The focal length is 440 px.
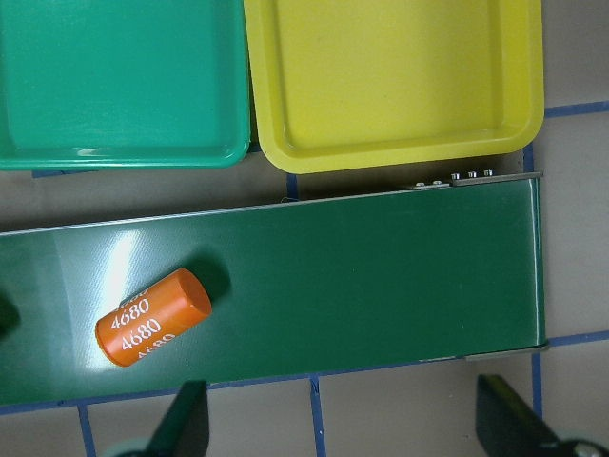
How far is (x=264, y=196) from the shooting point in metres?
0.439

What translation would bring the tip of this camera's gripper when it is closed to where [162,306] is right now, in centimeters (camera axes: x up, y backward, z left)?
(-0.5, -19.6, 12.8)

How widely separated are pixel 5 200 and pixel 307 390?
0.359m

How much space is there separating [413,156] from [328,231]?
11.0 centimetres

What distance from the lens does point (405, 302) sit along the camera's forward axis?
388mm

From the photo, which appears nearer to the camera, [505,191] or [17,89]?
[505,191]

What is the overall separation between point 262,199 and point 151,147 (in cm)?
11.6

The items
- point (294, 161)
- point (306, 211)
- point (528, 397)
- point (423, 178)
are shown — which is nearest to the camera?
point (306, 211)

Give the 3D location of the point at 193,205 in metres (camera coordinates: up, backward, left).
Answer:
(0.023, -0.438, 0.112)

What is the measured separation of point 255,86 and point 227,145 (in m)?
0.061

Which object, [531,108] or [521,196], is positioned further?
[531,108]

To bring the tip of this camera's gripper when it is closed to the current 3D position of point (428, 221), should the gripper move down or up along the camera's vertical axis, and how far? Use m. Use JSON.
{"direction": "up", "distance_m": 0.064}

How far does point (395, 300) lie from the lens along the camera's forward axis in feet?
1.270

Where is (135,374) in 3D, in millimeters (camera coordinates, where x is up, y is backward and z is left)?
(-129, -392, 152)

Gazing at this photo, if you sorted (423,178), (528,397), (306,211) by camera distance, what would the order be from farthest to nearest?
(528,397)
(423,178)
(306,211)

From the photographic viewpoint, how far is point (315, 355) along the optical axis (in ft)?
1.286

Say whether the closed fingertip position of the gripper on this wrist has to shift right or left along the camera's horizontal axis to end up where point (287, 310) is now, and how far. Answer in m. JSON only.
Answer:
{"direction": "left", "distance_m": 0.028}

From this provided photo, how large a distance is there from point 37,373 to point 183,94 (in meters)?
0.283

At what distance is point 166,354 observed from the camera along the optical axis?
39.1 cm

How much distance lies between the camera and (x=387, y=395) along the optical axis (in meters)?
0.474

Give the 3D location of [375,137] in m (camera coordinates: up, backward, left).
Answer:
(0.089, -0.432, -0.067)

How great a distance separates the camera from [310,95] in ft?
1.390

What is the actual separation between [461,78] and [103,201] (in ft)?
1.209

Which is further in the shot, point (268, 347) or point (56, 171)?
point (56, 171)

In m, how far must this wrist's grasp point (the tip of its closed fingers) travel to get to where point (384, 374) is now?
0.333

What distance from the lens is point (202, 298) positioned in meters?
0.370

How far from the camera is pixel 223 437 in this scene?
0.474 meters
